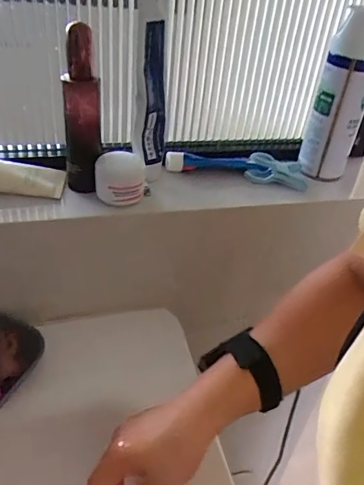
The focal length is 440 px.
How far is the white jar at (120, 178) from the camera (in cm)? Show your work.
Opposite edges: (120, 151), (120, 206)
Actual span ~ 6.6 cm
Span in the image = 206 - 151 = 55 px
Distance = focal length * actual span / span in the image = 440 * 6.6 / 55 = 52.8 cm
